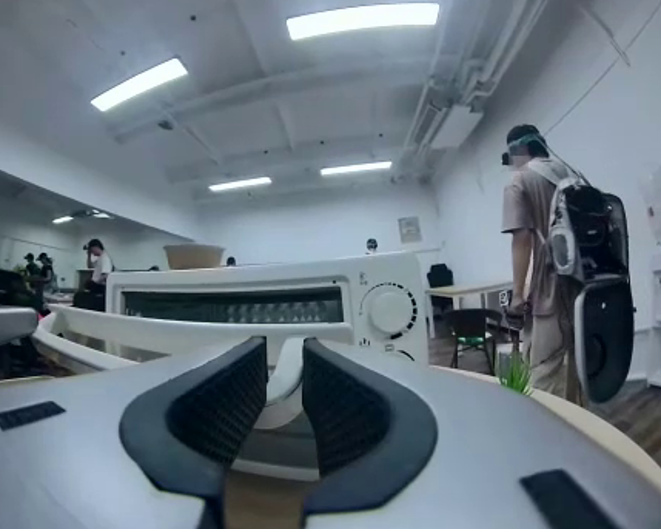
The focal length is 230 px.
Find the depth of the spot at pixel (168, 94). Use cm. 214.9 cm.
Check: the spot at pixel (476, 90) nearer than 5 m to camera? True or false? True.
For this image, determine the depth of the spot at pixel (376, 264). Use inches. 9.0 in.
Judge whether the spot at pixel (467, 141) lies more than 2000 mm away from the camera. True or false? True.
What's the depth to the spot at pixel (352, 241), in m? 4.963 m.
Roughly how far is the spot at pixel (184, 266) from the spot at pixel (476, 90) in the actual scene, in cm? 328.6 cm.
